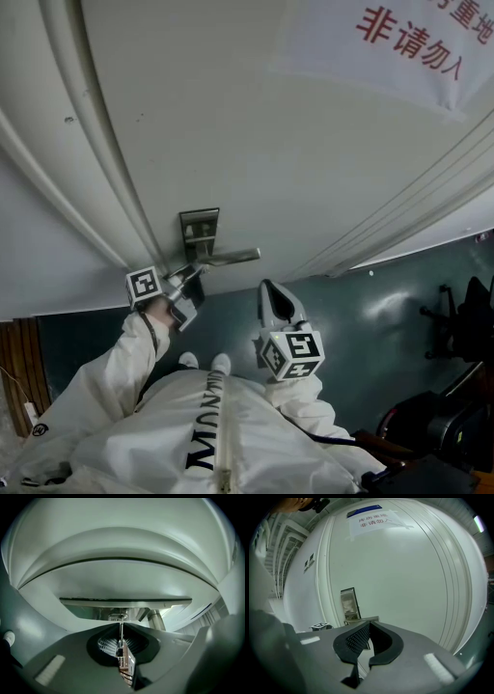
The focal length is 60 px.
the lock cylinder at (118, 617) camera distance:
12.0 cm
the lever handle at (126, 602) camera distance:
10.4 cm
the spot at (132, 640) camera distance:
7.6 cm
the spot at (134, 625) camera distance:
9.0 cm
